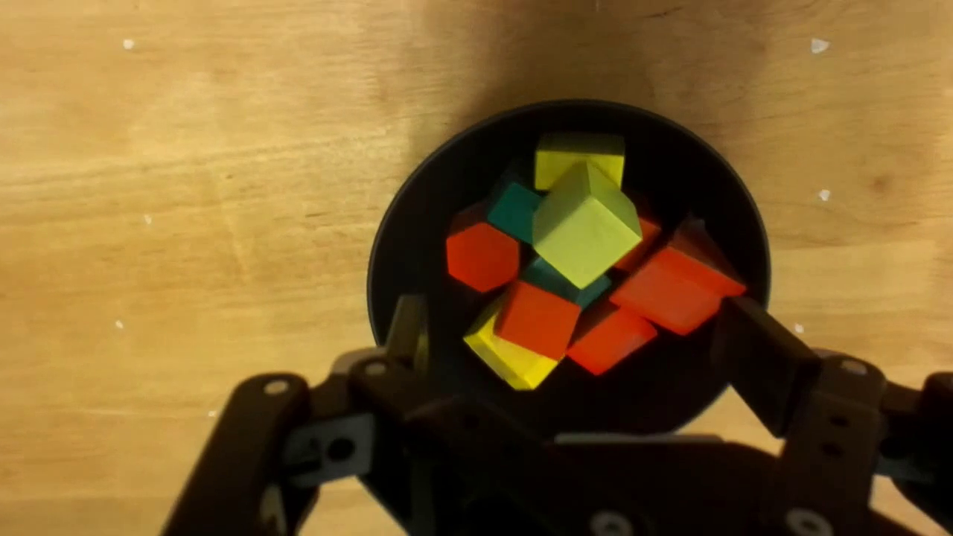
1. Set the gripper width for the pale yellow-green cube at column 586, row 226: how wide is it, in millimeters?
about 43 mm
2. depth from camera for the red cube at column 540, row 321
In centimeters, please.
about 25.5 cm
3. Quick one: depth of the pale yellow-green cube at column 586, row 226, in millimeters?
about 213 mm
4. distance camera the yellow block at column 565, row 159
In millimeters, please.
about 232 mm
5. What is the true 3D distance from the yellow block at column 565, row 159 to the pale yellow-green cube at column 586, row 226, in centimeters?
about 3.6 cm
